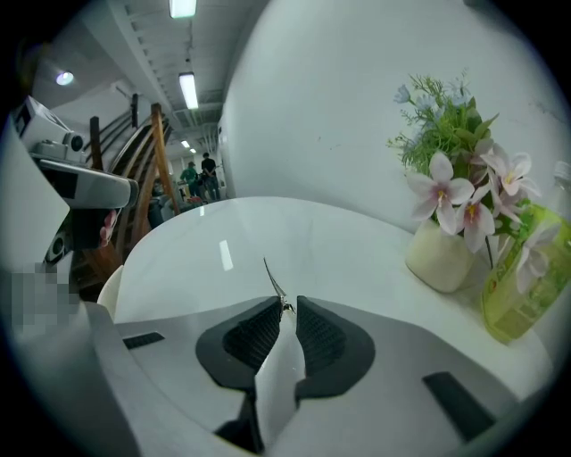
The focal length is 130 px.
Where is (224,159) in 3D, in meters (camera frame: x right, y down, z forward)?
(-1.618, -1.807, 2.944)

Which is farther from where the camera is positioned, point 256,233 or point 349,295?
point 256,233

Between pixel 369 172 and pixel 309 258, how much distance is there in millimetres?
287

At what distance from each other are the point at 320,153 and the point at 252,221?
342mm

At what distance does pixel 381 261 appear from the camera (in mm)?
197

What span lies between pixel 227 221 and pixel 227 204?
0.622 ft

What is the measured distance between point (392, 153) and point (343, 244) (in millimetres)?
245

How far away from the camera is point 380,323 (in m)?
0.119

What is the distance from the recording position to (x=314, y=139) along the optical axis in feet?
1.459

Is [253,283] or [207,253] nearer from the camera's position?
[253,283]

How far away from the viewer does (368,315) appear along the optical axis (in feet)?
0.427

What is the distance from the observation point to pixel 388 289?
149mm

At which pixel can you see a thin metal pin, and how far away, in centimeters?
(270, 275), 19.2 centimeters

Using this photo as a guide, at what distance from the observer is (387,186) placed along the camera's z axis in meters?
0.282

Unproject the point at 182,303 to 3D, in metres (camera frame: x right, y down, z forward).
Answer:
(-0.148, 0.099, 0.146)

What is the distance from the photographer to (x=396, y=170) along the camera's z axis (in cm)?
24.9

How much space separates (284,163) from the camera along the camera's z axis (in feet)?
2.248

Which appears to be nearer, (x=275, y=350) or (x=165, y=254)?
(x=275, y=350)
